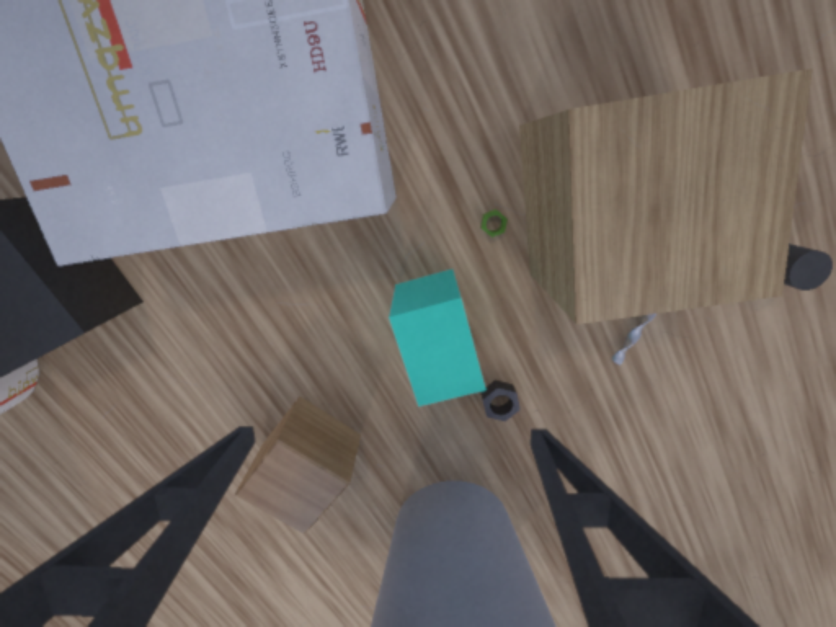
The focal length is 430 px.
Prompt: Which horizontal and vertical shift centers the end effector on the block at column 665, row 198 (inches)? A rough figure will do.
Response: right: 3; up: 2

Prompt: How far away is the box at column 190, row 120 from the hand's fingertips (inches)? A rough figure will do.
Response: 4

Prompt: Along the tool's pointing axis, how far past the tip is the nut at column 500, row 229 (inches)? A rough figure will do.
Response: 4

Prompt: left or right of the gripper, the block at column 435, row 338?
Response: right

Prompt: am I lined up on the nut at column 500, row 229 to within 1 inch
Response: No

